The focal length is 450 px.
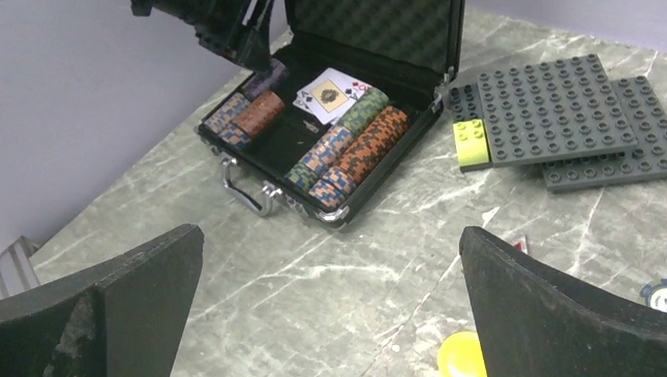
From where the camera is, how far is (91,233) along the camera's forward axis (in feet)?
2.153

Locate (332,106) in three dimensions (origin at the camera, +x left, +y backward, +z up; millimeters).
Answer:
(1, -592, 108)

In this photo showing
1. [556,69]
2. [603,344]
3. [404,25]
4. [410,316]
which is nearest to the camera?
[603,344]

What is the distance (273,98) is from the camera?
0.623 m

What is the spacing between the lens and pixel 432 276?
0.440 meters

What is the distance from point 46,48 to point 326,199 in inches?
17.58

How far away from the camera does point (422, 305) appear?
427mm

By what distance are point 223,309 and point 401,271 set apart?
203 mm

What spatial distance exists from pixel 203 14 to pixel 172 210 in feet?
0.899

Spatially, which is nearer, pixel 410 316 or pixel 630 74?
pixel 410 316

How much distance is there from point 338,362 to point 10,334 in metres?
0.387

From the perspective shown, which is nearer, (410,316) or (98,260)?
(410,316)

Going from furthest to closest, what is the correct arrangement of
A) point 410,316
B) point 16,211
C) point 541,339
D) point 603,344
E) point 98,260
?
point 16,211
point 98,260
point 410,316
point 541,339
point 603,344

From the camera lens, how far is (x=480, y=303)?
128 millimetres

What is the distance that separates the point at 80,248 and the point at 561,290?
2.266 ft

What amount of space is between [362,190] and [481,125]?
14.9cm

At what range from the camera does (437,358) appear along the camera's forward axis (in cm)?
39.1

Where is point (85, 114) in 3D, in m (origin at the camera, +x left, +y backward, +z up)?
(0.371, -0.677, 0.112)

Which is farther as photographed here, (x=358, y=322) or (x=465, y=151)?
(x=465, y=151)

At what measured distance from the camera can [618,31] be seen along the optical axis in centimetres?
52.3

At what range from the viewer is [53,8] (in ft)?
1.941

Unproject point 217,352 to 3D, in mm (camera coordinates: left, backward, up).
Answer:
(121, -474, -171)

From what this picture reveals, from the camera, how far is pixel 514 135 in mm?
438
